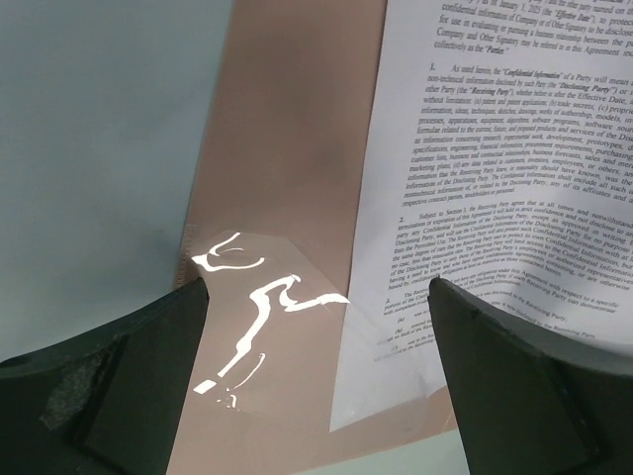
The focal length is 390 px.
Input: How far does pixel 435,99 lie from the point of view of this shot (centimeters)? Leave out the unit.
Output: 15.9
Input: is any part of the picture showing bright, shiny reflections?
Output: yes, there are bright white glare streaks toward the lower left.
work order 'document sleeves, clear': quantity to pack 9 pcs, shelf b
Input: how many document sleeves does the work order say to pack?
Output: 9 pcs
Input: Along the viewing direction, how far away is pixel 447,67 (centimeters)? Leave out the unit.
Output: 15.5
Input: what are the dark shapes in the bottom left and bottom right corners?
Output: they look like the gripper's two black fingers.
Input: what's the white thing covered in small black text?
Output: it's a printed paper document that looks like a legal agreement.
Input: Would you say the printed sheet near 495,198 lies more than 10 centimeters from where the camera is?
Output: Yes.
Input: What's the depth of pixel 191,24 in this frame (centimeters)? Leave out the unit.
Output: 10.9
